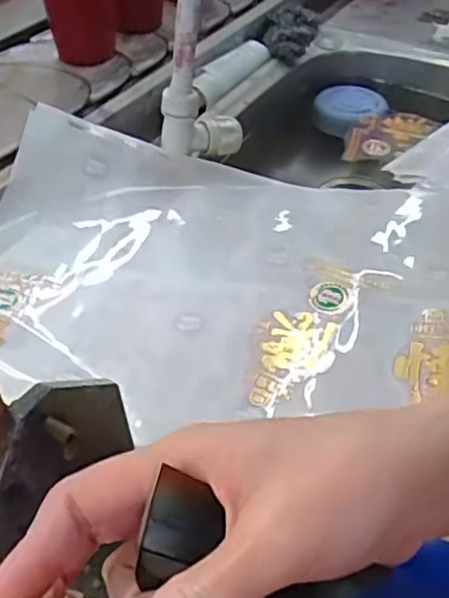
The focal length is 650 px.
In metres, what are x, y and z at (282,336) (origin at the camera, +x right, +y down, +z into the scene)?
(0.045, 0.029, 0.501)

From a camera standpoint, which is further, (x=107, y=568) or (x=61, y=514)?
(x=107, y=568)

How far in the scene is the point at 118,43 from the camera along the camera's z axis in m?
0.854

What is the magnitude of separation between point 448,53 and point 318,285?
0.560 m

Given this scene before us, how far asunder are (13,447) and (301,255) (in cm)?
31.7

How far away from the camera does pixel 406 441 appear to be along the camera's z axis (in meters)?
0.218

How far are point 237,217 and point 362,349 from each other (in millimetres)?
193

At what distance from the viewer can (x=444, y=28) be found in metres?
0.984

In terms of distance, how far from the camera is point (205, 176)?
640mm

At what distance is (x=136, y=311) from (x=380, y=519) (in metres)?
0.350

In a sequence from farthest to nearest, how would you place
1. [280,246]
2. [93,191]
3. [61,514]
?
[93,191] > [280,246] > [61,514]

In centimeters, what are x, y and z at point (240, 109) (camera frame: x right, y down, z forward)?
(2.0, -24.0, 80.6)

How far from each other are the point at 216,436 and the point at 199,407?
0.235 meters

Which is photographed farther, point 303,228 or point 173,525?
point 303,228

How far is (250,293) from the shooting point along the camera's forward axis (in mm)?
534

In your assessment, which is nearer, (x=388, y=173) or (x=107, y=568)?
(x=107, y=568)

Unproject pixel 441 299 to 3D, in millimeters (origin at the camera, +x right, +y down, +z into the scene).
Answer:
(174, 0, 512)

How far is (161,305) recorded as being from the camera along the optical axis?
0.529m

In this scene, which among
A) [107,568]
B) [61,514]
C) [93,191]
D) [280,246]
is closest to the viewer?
[61,514]

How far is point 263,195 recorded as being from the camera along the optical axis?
63.5 cm

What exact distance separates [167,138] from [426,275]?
0.915 ft

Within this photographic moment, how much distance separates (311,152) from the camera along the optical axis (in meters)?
0.840

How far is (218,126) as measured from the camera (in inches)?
25.32
